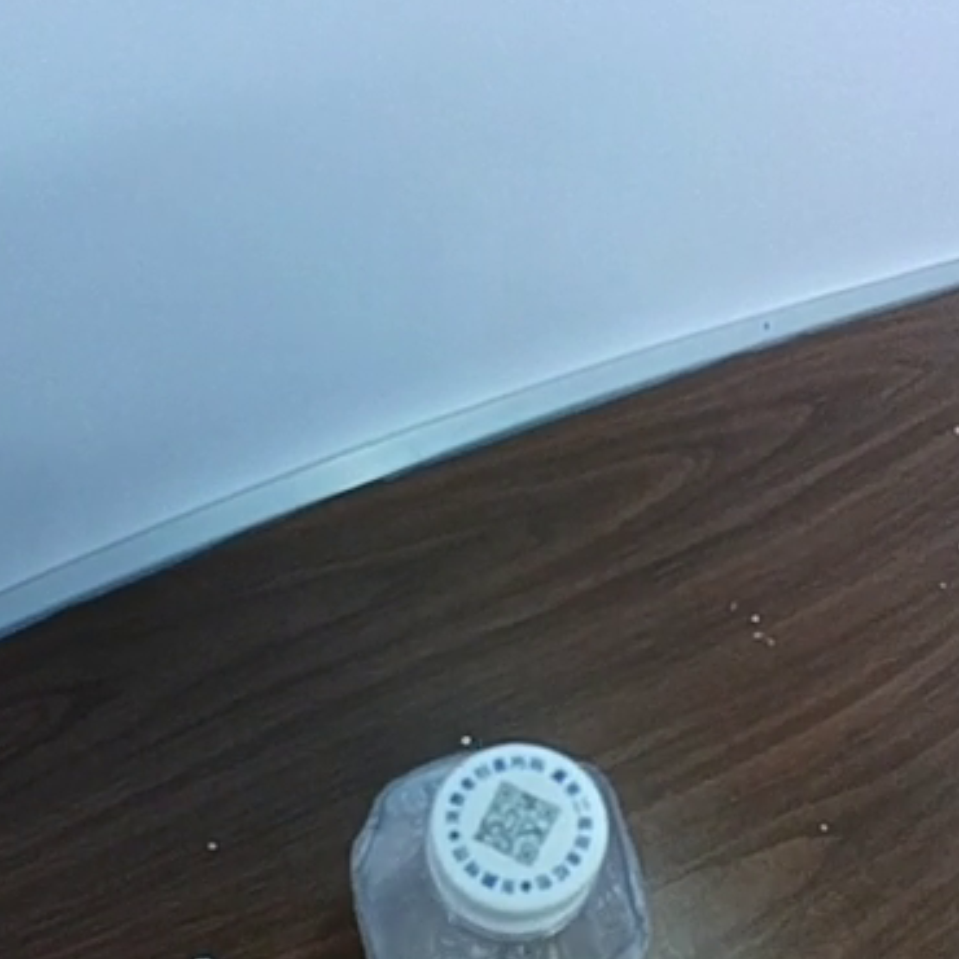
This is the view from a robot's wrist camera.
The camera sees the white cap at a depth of 13.9 cm.
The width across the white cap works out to 3.0 cm.
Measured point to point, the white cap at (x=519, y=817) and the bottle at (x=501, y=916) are 1.7 cm apart.
